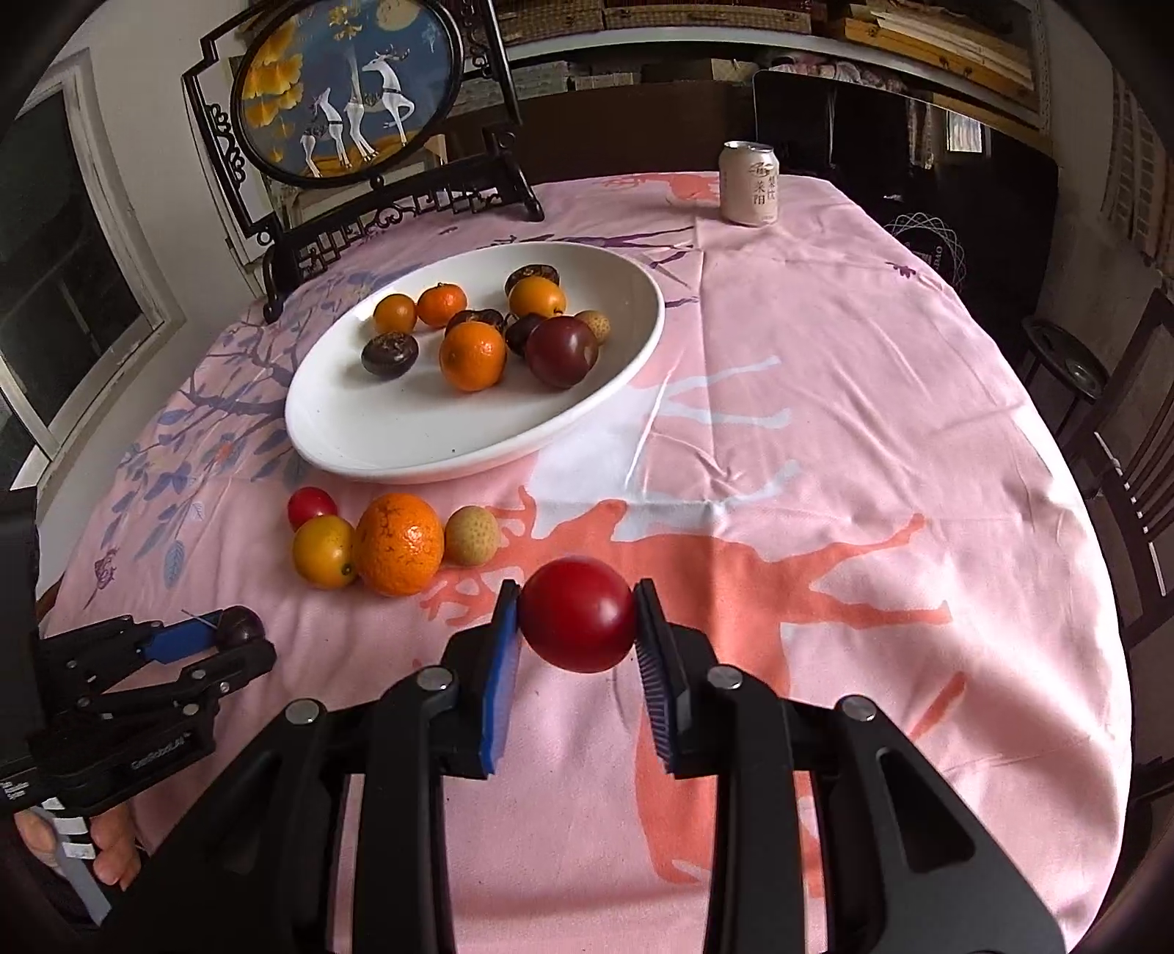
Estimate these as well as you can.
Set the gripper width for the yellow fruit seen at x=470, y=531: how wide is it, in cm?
2.4
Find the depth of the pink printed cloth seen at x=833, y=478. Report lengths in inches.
7.5
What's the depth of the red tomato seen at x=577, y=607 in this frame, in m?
0.108
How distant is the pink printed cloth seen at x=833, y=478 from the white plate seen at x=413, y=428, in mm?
230
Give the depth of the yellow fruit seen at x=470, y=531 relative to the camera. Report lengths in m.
0.185
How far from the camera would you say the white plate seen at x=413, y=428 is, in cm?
25.4
